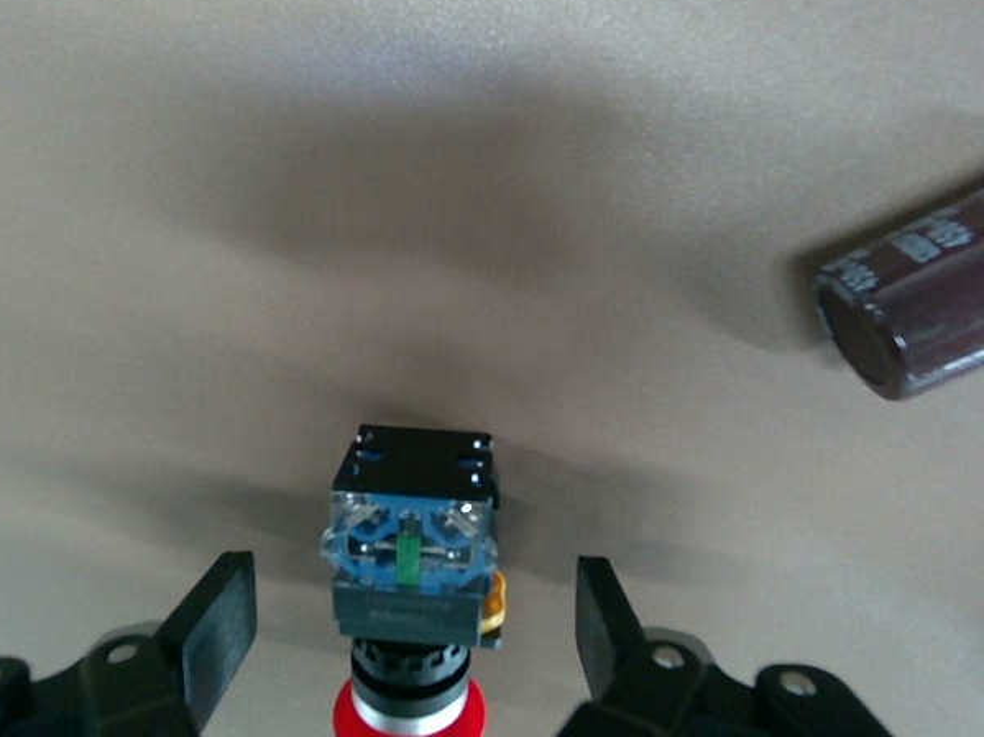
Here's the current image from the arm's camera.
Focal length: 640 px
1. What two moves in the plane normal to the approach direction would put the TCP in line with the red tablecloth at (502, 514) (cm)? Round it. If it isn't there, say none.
none
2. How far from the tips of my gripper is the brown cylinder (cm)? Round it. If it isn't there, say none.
12 centimeters
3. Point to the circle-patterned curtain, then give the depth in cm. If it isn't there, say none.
none
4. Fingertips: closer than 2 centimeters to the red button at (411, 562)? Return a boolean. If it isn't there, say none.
false
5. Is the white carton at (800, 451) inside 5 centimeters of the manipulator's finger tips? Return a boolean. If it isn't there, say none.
none
